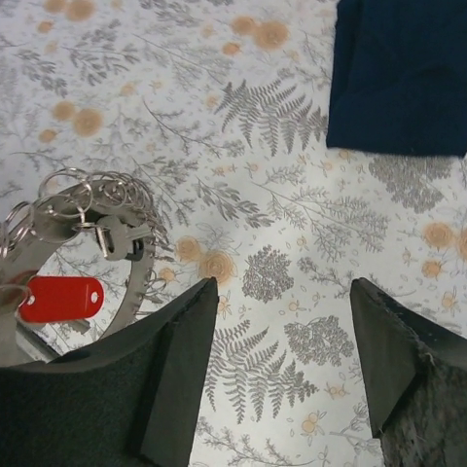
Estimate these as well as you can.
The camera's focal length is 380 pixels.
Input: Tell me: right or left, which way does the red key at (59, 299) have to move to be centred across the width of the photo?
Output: right
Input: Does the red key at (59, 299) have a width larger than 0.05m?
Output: no
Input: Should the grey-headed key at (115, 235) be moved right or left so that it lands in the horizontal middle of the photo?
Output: right
